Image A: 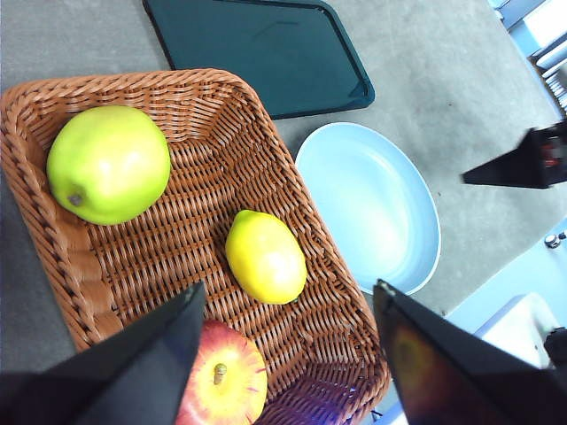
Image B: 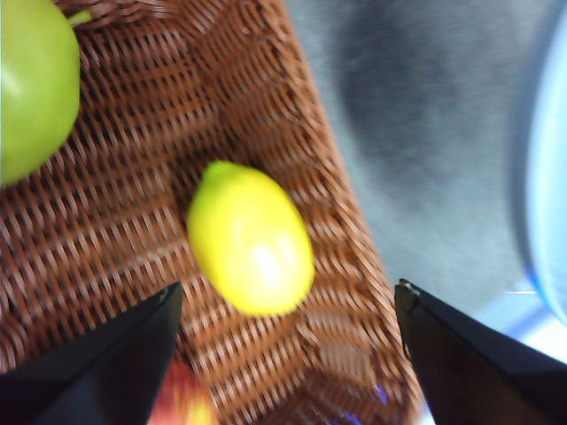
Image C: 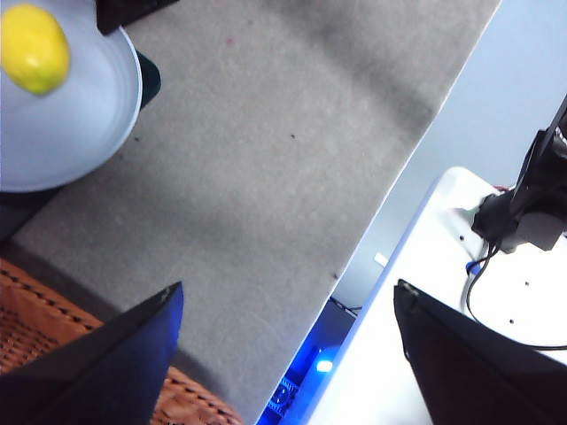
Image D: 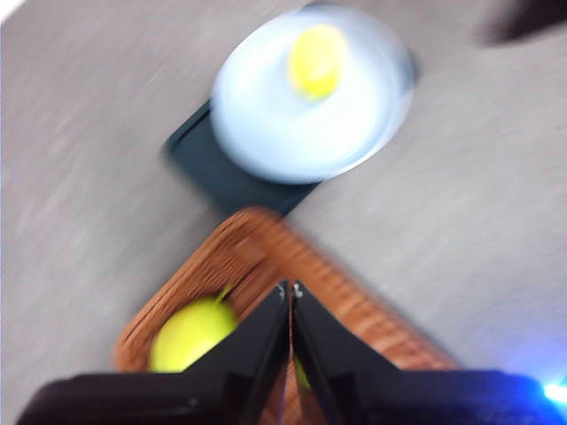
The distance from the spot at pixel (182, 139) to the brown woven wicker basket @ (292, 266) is 21.9 cm.
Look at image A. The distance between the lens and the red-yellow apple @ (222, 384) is 23.2 cm.
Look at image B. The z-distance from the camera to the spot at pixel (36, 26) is 14.5 cm.
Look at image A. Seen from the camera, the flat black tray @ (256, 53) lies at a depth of 46.4 cm.
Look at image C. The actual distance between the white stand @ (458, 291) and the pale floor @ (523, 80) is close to 153.6 cm.
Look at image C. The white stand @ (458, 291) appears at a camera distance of 45.1 cm.
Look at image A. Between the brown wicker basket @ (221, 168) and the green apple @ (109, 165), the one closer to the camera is the green apple.
